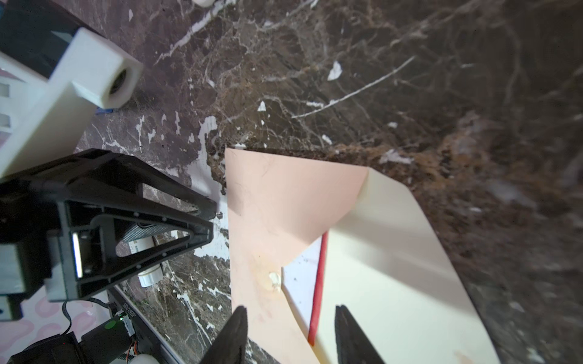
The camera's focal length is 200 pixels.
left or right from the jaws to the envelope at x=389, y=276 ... right
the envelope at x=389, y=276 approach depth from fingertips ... 1.5 cm
